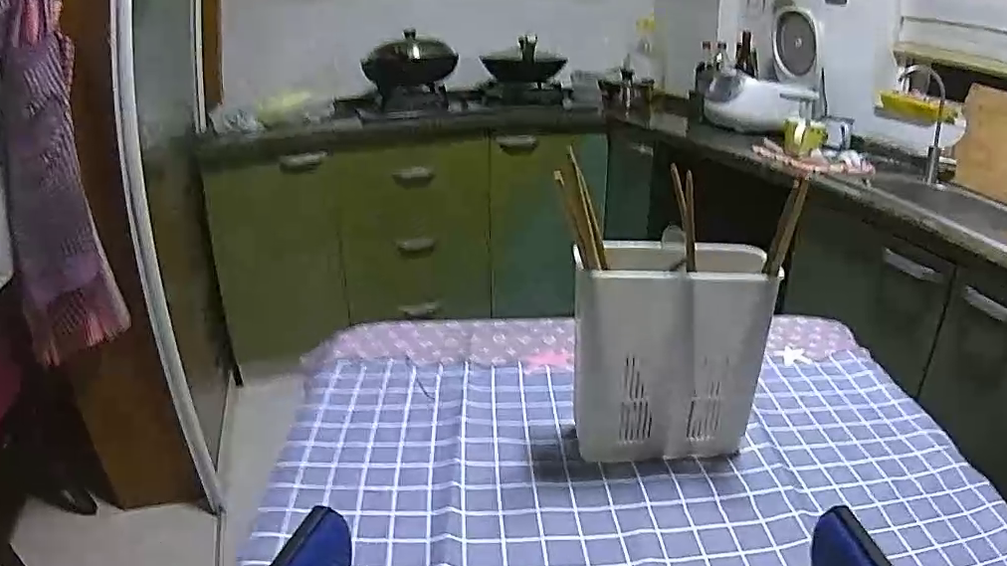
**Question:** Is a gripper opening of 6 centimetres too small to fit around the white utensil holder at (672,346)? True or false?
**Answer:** true

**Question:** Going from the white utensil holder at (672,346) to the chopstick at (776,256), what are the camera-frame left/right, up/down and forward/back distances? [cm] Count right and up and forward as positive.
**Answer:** 7.0, 6.2, -2.5

